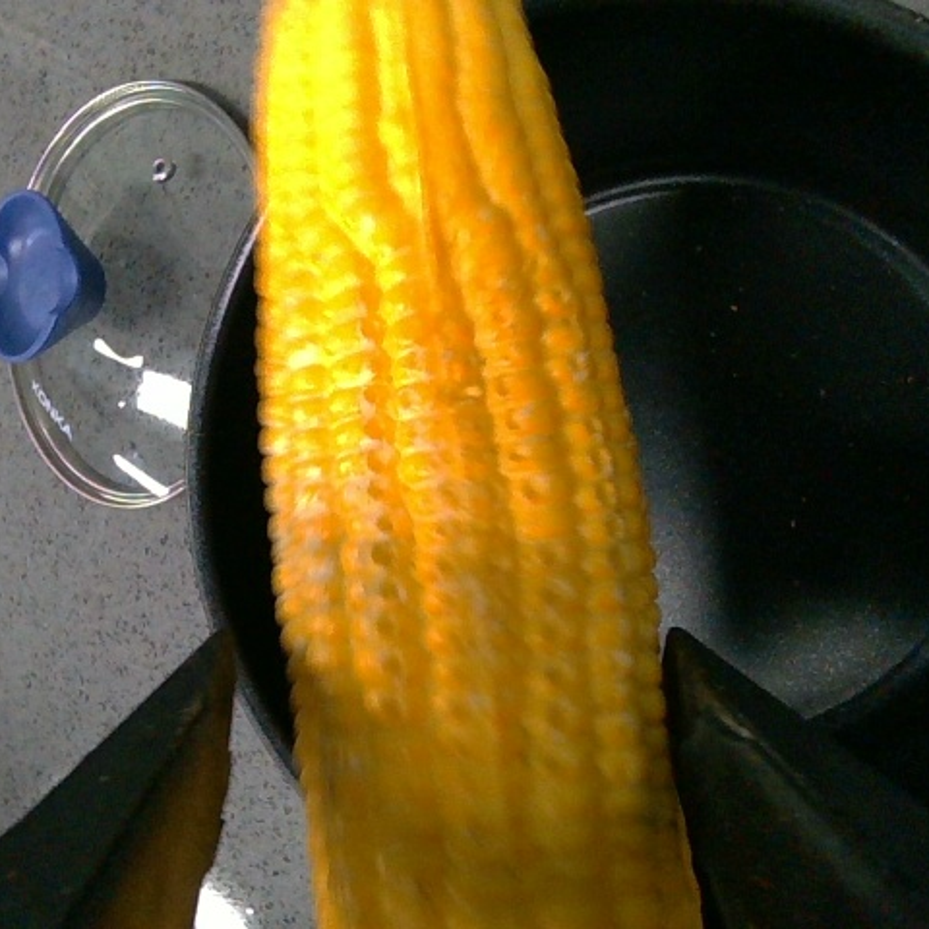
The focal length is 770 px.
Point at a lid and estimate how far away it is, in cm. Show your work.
Pixel: (146, 173)
Endpoints: (68, 482), (172, 81)
Size in pixels = √((172 − 68)² + (482 − 81)²) = 414 px
Actual size ≈ 17.3 cm
Distance from the camera = focal length × actual size / size in pixels = 770 × 17.3 / 414 = 32.2 cm
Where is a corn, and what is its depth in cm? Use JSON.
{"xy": [465, 585], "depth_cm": 8.5}
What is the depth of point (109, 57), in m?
0.319
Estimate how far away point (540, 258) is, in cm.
9.2
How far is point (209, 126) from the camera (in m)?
0.285
